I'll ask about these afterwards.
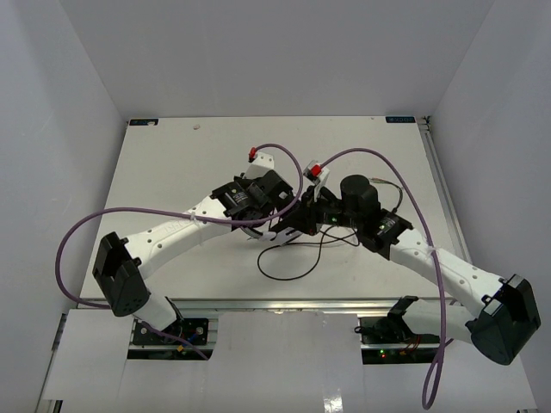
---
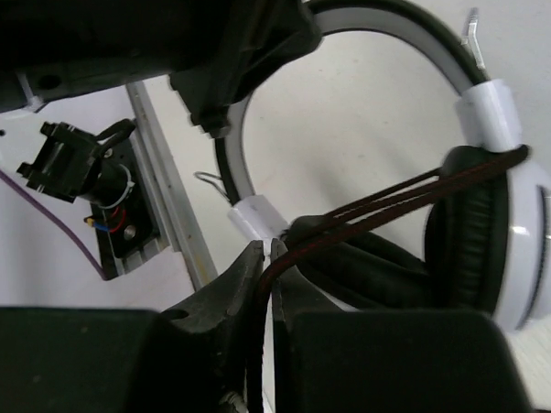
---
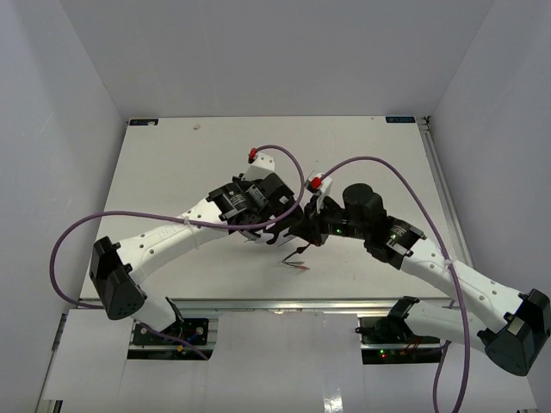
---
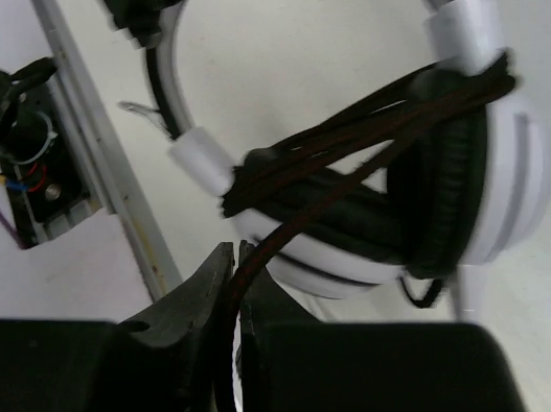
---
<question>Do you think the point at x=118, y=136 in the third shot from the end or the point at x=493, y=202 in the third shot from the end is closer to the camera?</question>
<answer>The point at x=493, y=202 in the third shot from the end</answer>
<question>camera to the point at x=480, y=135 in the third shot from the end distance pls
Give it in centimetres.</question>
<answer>Approximately 17.5 centimetres</answer>
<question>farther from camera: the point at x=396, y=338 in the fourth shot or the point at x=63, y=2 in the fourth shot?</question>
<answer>The point at x=63, y=2 in the fourth shot</answer>
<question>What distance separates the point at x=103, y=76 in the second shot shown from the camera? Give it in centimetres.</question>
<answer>Approximately 11.7 centimetres</answer>
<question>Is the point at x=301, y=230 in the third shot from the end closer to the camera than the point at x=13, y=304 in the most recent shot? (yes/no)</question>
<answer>Yes</answer>
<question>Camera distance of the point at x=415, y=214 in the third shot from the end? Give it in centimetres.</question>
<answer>Approximately 33.7 centimetres</answer>
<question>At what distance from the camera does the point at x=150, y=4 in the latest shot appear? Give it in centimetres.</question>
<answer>Approximately 13.9 centimetres</answer>
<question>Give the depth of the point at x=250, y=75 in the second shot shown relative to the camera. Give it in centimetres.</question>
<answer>Approximately 18.5 centimetres</answer>
